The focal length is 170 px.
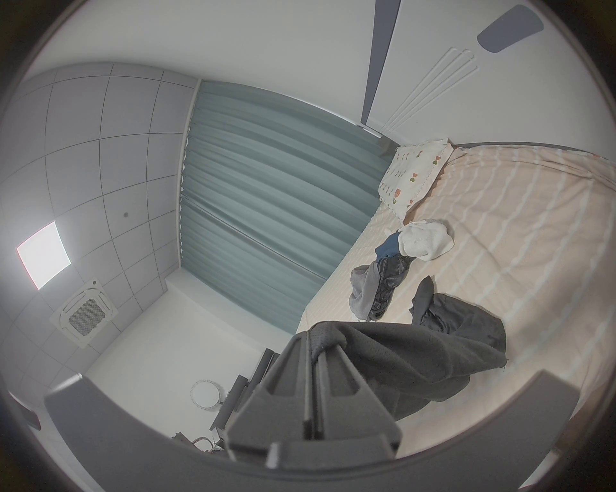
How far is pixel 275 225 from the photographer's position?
2.000 m

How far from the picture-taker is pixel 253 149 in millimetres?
1621

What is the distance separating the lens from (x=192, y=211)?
2261mm

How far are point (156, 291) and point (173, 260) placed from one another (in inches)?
28.83

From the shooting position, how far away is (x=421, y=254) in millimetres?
439

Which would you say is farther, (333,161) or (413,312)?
(333,161)

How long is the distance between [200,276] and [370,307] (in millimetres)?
3423

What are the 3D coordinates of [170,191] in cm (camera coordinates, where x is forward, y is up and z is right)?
(196.3, 81.9, -203.8)

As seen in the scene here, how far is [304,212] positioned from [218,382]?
313.4 centimetres

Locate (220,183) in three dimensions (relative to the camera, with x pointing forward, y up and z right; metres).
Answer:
(1.913, 0.813, -1.122)

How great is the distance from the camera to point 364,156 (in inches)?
55.72

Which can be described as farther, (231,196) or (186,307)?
(186,307)

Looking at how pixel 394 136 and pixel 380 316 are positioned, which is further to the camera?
pixel 394 136

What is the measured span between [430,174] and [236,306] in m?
3.434

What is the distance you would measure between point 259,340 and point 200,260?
1834 millimetres

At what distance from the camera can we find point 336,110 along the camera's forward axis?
44.51 inches

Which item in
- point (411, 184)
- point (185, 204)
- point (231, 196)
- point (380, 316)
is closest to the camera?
point (380, 316)

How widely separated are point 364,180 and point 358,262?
0.871 m

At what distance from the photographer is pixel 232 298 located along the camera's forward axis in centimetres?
297.7

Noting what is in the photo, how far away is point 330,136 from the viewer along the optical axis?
1.406 metres

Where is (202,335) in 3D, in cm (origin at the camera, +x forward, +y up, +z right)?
(261.2, -169.2, -200.3)

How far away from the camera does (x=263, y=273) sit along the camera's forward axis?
2432mm

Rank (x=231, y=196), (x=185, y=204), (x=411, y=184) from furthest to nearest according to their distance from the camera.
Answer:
(x=185, y=204) → (x=231, y=196) → (x=411, y=184)
